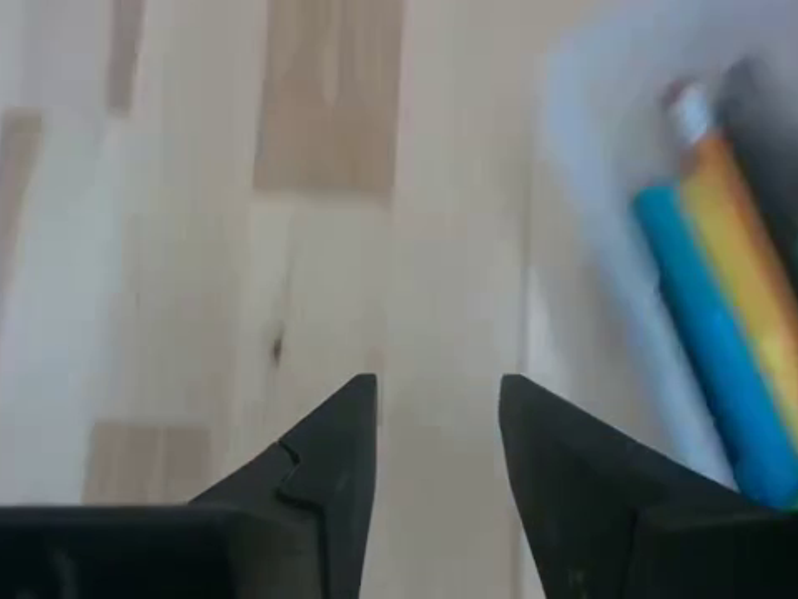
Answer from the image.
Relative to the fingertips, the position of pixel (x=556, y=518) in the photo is lower.
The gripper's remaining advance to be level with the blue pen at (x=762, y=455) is 1.3 inches.
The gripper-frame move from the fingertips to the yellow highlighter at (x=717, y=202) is 3.6 inches right, 1.0 inches up and 2.9 inches forward.
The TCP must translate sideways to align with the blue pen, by 3.8 inches right.
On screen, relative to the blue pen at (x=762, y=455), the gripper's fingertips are higher.
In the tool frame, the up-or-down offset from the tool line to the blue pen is 1.5 inches down.
